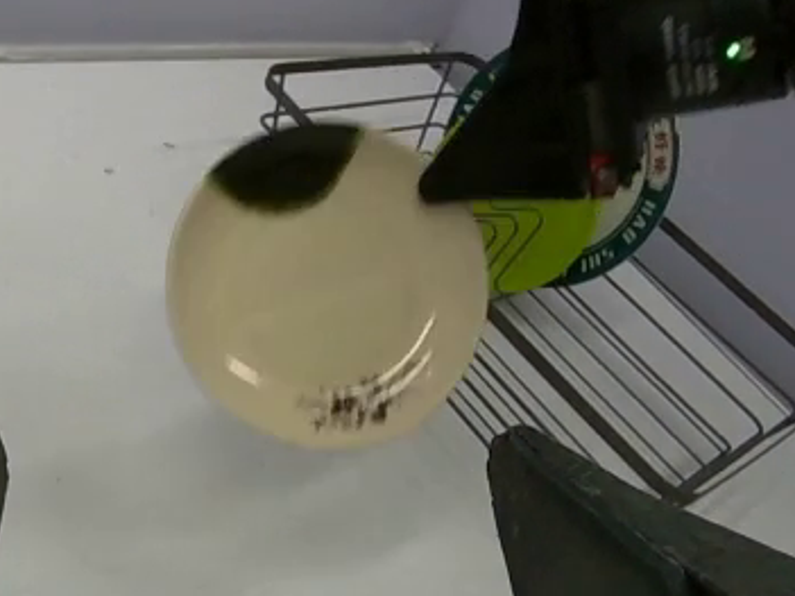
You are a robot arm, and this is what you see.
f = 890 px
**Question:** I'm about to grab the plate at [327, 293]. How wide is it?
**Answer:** Looks like 5.9 in.

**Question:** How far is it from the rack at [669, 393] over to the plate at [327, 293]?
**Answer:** Best guess: 16.8 in.

